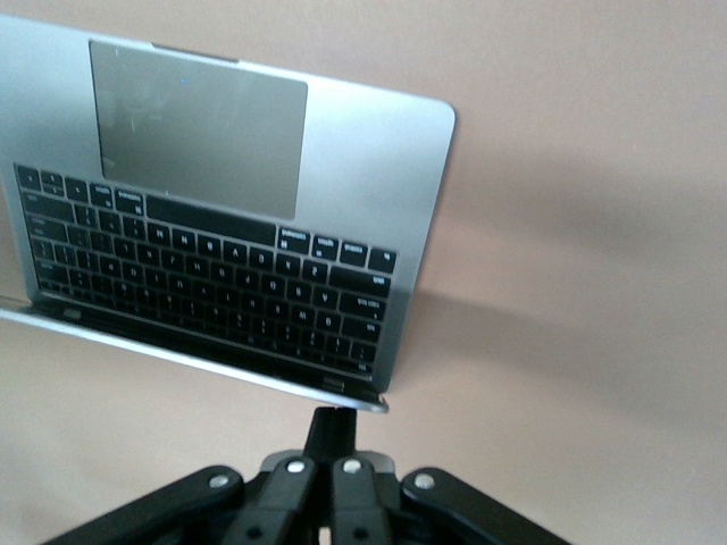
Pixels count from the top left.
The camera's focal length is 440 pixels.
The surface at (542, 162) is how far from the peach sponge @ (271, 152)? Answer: No peach sponge in view
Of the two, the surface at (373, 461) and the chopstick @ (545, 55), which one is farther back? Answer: Not in frame
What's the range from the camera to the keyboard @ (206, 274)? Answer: 310 mm
